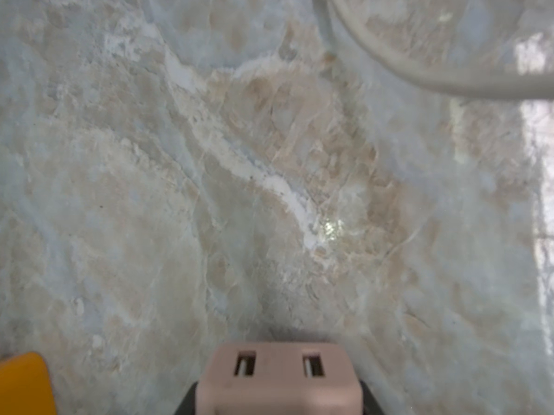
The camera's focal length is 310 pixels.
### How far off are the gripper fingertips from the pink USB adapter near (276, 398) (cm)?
2.7

